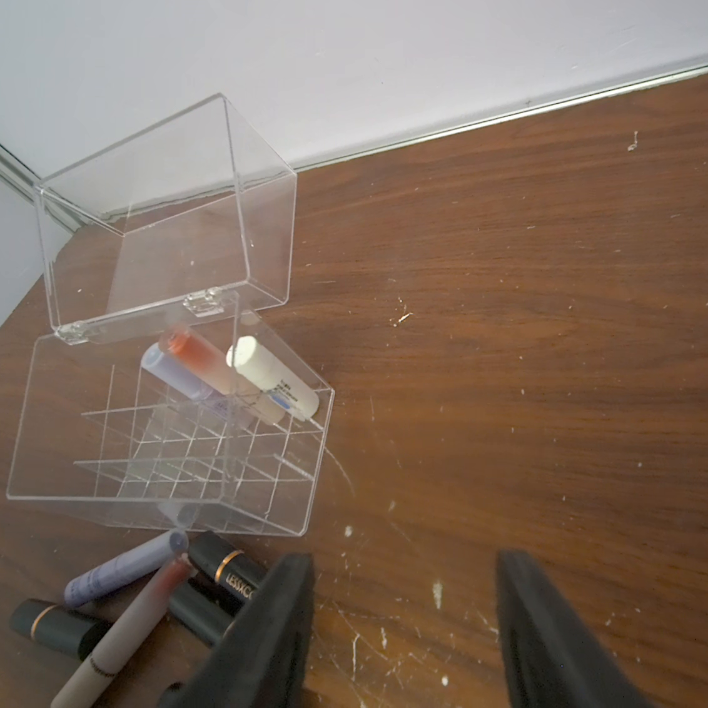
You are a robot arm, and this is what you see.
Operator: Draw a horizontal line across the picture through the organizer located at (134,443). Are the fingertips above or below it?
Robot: below
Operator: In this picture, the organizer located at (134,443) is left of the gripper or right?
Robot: left
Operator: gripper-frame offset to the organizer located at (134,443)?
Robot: left: 0.206 meters, then down: 0.139 meters, then forward: 0.202 meters
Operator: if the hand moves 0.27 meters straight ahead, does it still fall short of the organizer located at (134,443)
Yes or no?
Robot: no
